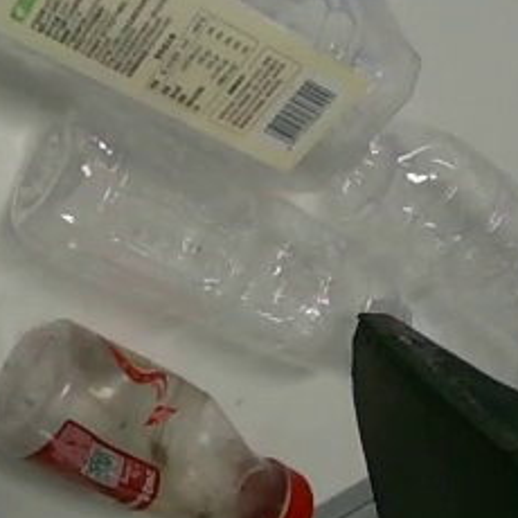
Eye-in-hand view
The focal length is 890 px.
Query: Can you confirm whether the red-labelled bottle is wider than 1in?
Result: yes
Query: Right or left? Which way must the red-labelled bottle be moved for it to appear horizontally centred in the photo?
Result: right
